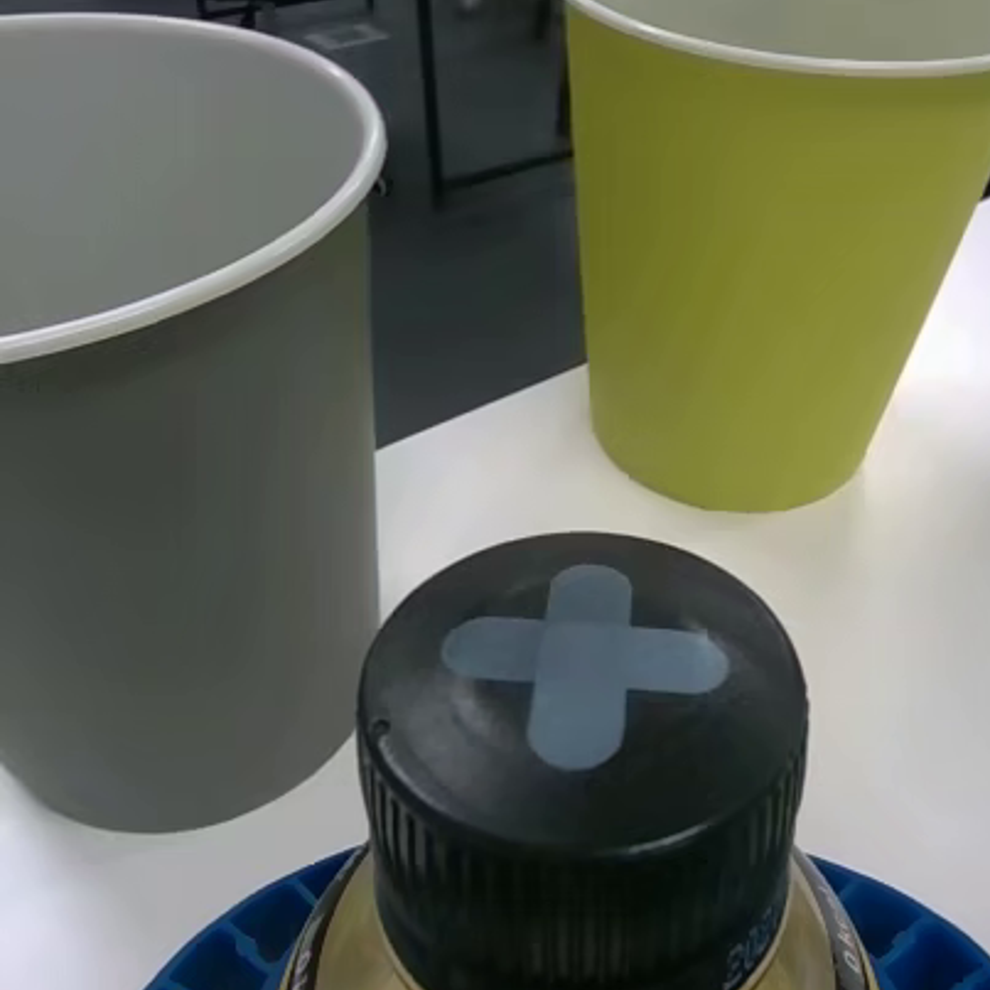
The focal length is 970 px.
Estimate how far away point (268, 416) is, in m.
0.250
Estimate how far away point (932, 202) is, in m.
0.375
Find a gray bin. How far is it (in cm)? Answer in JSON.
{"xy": [190, 514], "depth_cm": 24.8}
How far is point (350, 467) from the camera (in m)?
0.306
